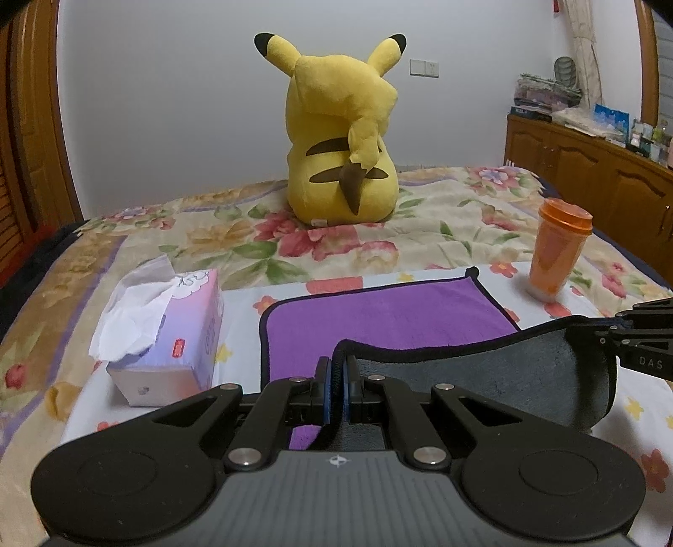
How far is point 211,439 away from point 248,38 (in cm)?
166.4

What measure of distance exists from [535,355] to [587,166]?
148.2 cm

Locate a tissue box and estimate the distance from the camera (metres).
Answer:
(168,337), 0.248 metres

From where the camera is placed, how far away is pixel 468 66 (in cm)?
132.3

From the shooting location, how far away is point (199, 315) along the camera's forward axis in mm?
281

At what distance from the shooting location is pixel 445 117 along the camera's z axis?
4.938 ft

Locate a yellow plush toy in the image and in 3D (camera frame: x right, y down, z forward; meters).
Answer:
(341, 139), at (0.002, -0.292, 0.550)

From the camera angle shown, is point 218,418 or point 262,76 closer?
point 218,418

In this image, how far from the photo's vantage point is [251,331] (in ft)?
1.138

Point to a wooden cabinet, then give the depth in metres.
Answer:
(589, 168), 1.048 metres

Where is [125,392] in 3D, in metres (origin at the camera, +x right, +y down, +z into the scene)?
(-0.205, 0.096, 0.237)

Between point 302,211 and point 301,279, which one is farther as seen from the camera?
point 302,211

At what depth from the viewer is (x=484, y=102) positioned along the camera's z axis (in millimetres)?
1465

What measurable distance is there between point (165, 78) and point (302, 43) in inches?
27.59

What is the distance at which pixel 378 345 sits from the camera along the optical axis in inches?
12.68

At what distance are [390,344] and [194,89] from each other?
60.94 inches

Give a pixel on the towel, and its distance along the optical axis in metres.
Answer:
(387, 320), 0.355 metres

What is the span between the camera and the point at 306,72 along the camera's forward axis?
0.460 metres

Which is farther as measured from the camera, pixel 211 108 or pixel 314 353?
pixel 211 108

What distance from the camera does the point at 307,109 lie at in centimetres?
50.8

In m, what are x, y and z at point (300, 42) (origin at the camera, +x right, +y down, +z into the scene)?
(-0.193, -1.213, 1.160)

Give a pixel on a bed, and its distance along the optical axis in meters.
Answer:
(442, 219), 0.652 meters
